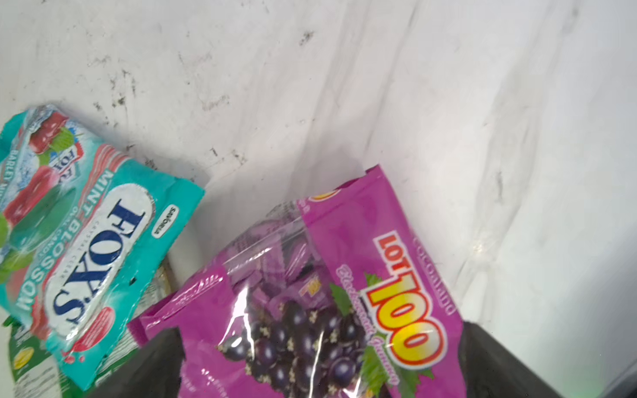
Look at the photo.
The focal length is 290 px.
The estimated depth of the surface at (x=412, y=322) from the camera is 15.8 cm.
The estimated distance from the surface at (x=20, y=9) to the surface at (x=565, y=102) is 42.9 cm.
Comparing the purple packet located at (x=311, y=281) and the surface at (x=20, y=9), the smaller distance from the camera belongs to the purple packet located at (x=311, y=281).
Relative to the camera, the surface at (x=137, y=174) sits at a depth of 20.8 cm.
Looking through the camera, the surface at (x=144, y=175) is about 20.9 cm away.
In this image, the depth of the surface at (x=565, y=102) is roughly 18.9 cm.
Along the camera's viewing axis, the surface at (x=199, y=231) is 22.8 cm out.
